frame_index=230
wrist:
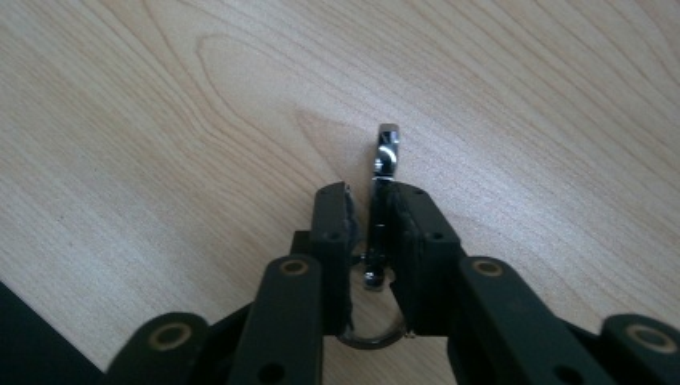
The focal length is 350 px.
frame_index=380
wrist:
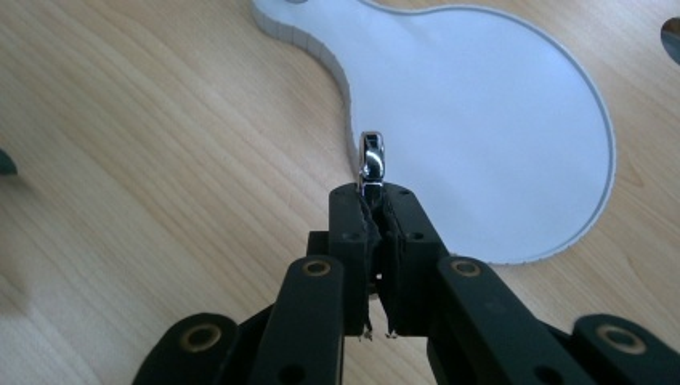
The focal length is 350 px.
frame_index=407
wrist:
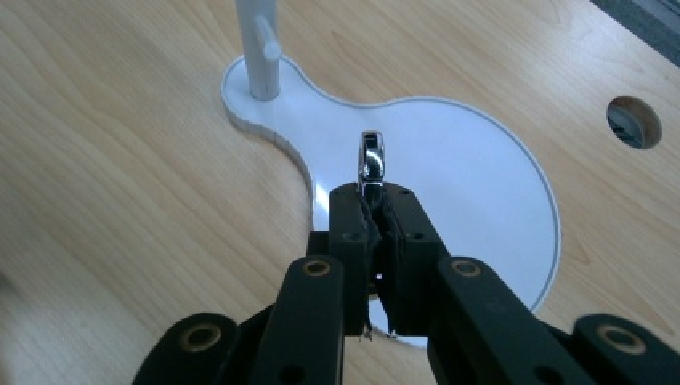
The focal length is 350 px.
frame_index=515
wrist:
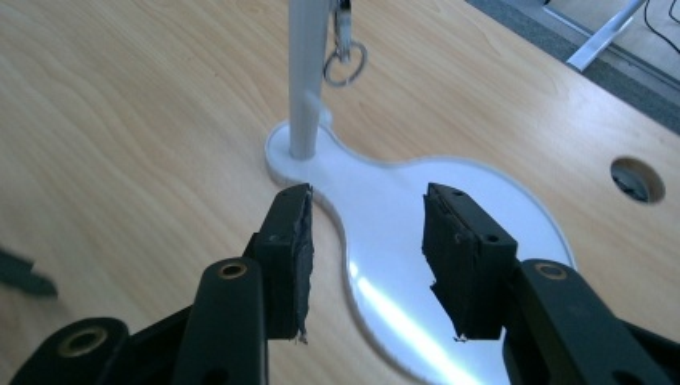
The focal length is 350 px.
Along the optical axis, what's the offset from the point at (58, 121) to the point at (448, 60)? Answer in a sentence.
The gap is 82 mm.
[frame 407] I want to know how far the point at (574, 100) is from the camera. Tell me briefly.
Looks like 290 mm.
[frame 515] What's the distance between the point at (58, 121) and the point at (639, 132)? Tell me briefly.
528 mm or so.
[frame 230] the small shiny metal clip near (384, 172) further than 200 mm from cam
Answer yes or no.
no
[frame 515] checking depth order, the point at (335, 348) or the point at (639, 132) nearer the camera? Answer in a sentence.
The point at (335, 348) sits closer.
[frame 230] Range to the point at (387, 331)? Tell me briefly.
Approximately 111 mm.
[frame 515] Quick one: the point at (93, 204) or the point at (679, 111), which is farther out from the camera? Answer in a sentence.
The point at (679, 111) is deeper.
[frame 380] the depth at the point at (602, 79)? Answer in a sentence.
The camera is 250 mm from the point at (602, 79).
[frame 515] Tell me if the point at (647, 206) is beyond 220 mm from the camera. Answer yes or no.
yes
